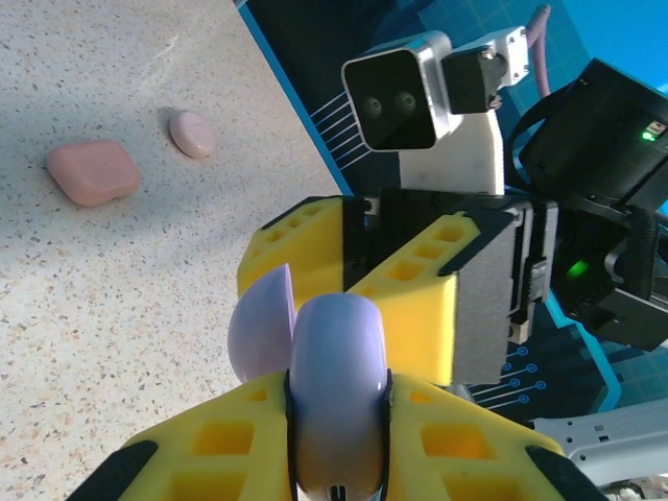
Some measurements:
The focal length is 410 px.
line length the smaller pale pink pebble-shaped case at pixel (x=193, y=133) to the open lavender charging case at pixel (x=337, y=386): 373 mm
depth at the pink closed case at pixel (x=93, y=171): 278 mm
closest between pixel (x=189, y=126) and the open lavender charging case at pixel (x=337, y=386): the open lavender charging case at pixel (x=337, y=386)
